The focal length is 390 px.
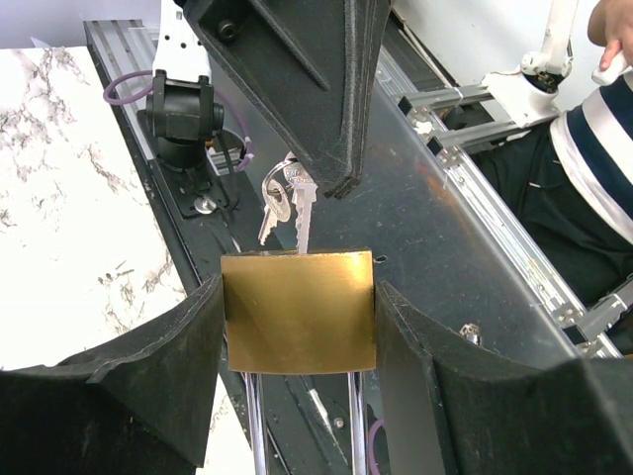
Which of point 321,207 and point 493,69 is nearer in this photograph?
point 321,207

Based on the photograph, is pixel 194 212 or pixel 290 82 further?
pixel 194 212

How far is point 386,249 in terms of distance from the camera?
613 mm

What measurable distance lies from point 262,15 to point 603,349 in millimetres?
770

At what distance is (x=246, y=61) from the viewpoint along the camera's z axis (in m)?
0.144

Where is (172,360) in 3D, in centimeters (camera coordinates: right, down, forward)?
(-3.3, 2.6, 8.6)

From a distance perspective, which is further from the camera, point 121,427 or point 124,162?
point 124,162

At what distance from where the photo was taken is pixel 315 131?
0.136 m

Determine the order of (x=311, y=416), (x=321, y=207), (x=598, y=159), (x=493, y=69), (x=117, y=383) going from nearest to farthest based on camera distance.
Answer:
(x=117, y=383), (x=311, y=416), (x=321, y=207), (x=598, y=159), (x=493, y=69)

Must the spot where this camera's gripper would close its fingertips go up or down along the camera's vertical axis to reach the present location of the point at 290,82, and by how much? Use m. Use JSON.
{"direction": "up", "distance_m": 0.076}

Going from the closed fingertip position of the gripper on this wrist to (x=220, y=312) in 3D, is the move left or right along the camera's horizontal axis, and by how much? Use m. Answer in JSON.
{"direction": "left", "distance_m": 0.026}

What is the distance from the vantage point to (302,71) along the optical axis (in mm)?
136

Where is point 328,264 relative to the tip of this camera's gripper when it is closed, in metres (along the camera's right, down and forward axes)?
(0.010, -0.011, -0.011)

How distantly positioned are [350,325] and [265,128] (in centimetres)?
57.4

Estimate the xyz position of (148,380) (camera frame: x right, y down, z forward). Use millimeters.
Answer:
(-33, 27, 74)

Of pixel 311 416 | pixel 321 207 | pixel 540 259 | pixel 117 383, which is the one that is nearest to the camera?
pixel 117 383

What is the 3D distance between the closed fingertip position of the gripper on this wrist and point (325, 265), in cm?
1.7

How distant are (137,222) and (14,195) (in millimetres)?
146

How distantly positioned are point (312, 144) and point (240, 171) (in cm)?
48.0

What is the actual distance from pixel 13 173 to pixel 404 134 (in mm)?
636

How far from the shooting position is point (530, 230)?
826 mm

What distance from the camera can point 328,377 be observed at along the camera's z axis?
48.4 cm

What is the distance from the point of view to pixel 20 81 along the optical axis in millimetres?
551

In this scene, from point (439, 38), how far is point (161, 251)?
8.219ft

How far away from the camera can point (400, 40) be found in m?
2.565

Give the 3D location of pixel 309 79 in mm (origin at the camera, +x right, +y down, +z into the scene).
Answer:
(-4, -57, 135)

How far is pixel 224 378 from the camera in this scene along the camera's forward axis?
449 mm
